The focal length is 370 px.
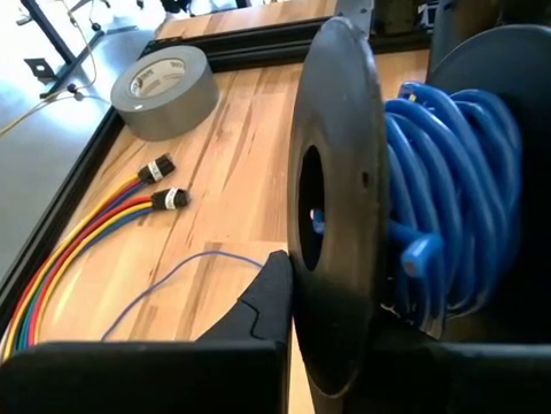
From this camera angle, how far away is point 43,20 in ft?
7.87

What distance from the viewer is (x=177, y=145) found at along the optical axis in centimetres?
46.1

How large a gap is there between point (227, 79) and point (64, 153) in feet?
5.89

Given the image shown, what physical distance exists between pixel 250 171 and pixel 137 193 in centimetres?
13.5

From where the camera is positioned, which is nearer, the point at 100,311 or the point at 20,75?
the point at 100,311

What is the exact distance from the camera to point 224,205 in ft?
1.26

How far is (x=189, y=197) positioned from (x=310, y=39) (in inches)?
10.78

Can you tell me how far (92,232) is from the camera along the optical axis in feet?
1.29

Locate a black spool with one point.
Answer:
[333, 197]

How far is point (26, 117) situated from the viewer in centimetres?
231.0

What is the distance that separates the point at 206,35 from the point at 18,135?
2186mm

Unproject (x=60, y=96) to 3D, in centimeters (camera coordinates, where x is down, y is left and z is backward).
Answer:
(-74.4, 144.5, -239.4)

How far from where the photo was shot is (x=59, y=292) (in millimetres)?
363

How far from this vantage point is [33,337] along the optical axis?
1.086ft

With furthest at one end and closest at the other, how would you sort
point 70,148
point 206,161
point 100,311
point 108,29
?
point 108,29 > point 70,148 > point 206,161 > point 100,311

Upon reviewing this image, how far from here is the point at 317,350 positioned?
3.03 inches

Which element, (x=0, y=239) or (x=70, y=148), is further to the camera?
(x=70, y=148)

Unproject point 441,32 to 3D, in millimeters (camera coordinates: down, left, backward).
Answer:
(-101, -96, -221)
